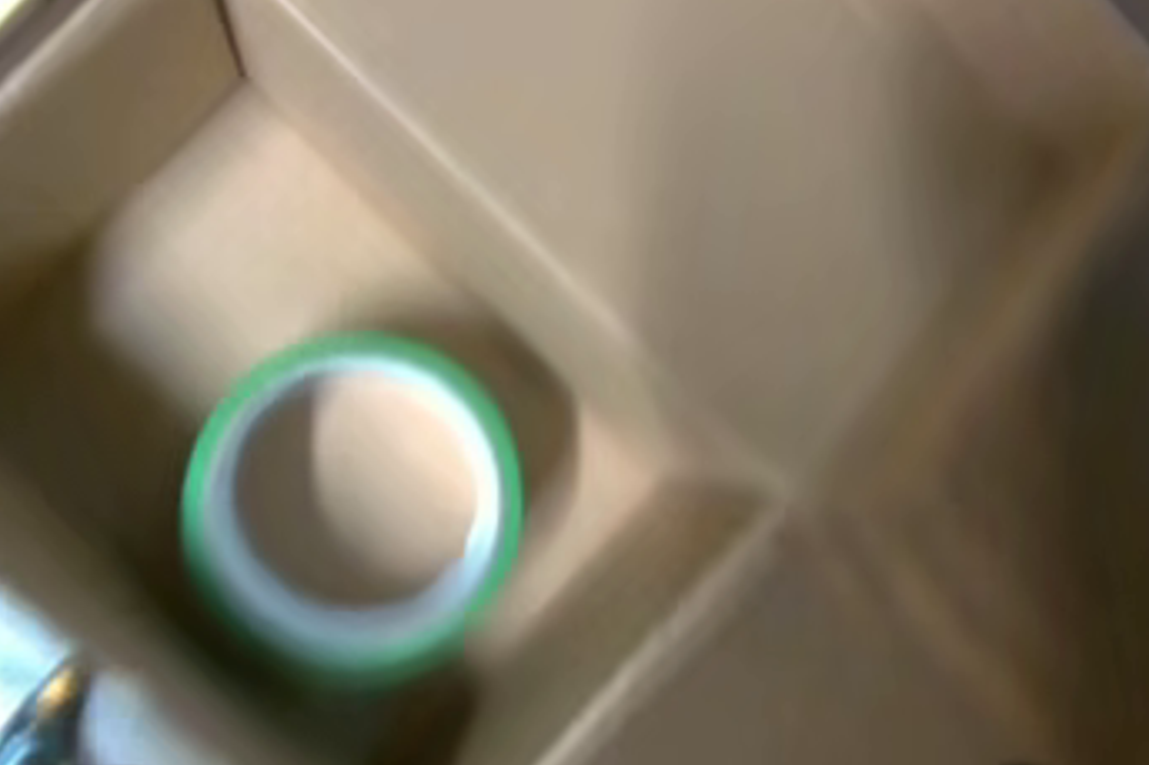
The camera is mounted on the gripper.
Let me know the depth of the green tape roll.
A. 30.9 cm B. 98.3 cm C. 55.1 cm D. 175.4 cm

A

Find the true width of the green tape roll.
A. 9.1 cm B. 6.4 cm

A

